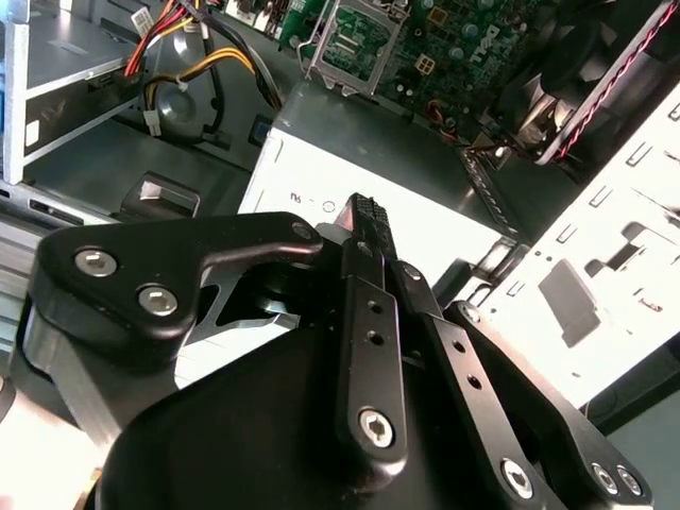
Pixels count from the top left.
distance from camera to the point at (342, 174):
20.4 cm
nearest pick (the point at (141, 75), the point at (113, 304)):
the point at (113, 304)
the point at (486, 26) depth (from camera):
28.8 cm
range the point at (412, 189) to the point at (143, 266):
15.6 cm
the point at (412, 189) camera distance:
21.1 cm
